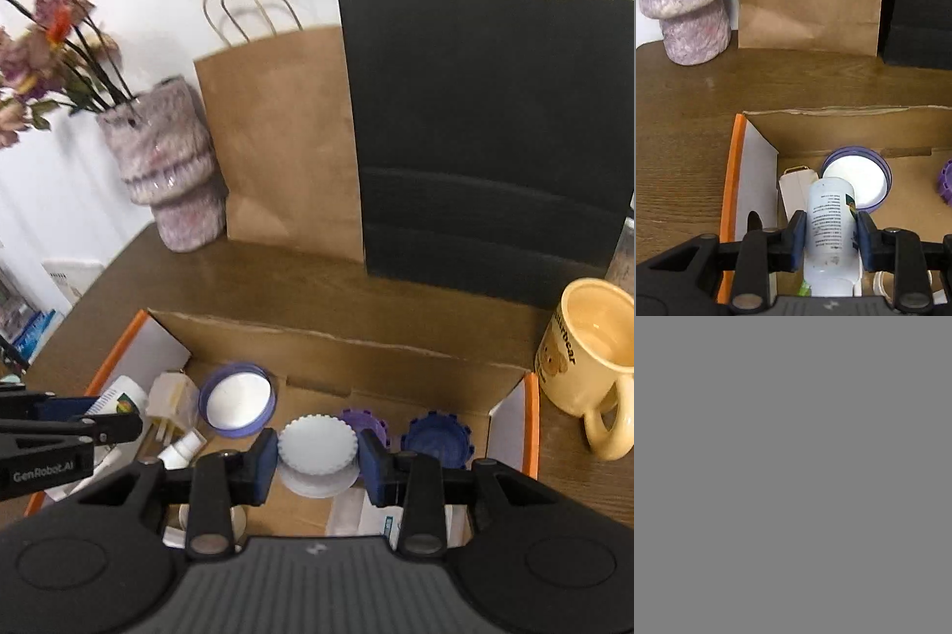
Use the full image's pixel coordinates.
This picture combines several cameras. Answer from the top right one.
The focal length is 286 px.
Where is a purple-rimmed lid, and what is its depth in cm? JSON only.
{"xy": [874, 175], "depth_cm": 27.8}
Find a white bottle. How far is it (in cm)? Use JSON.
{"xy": [830, 221], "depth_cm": 13.9}
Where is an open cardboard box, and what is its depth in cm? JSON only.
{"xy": [872, 126], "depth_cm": 27.0}
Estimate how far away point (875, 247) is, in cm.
10.4
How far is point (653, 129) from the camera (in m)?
0.312
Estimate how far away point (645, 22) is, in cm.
41.5
